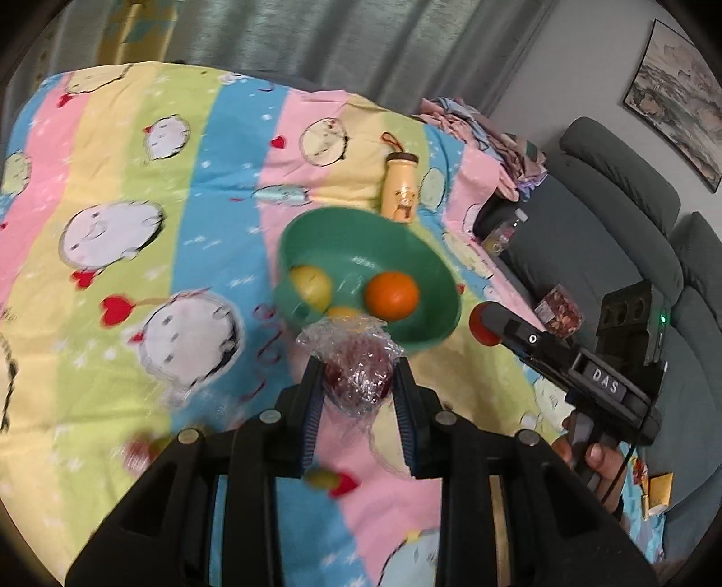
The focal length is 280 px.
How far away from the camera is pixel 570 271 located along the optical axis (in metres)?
0.617

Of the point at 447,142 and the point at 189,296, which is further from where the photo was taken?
the point at 447,142

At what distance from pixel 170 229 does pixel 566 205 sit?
3.314ft

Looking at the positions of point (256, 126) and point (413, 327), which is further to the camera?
point (256, 126)

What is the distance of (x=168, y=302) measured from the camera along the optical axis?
0.233 meters

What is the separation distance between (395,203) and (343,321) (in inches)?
16.69

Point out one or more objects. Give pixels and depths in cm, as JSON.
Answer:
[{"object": "bedspread", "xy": [203, 149], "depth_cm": 34.9}, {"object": "yellow bottle", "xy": [400, 188], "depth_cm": 49.1}, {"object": "green bowl", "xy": [433, 271], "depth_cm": 34.7}]

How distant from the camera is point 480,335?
177mm

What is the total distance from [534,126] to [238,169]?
4.242 ft

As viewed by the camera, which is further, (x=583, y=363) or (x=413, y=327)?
(x=413, y=327)

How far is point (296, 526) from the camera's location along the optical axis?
149 millimetres

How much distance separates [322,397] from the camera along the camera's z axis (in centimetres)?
10.8

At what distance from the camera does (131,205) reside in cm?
28.6

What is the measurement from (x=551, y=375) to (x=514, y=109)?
4.604 feet

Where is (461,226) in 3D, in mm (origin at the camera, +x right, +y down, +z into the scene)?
(280, -192, 726)

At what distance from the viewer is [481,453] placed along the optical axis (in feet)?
0.198

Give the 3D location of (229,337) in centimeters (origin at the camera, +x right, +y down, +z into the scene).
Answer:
(-12.8, 4.1, 24.3)

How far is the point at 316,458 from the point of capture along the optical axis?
0.655 feet
